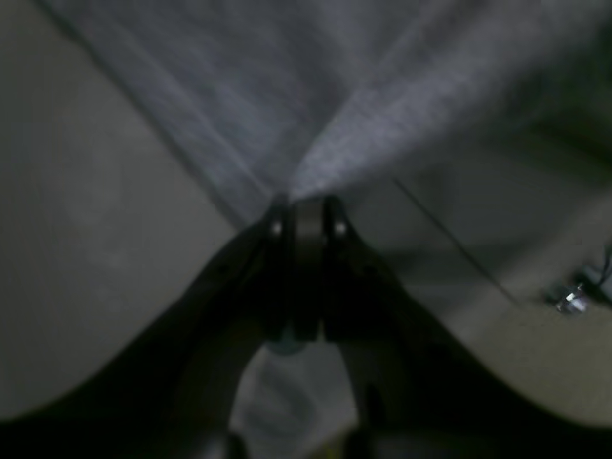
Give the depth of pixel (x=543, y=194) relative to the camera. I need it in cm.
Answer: It's about 12.0 centimeters away.
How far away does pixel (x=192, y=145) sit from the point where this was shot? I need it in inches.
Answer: 6.8 inches, roughly.
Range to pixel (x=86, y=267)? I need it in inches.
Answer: Estimated at 8.3 inches.
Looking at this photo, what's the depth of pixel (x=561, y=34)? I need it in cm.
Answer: It's 10.8 centimeters away.
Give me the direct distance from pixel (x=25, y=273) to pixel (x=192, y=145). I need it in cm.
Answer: Around 16.6 centimeters.
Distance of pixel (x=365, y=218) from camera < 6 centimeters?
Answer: No
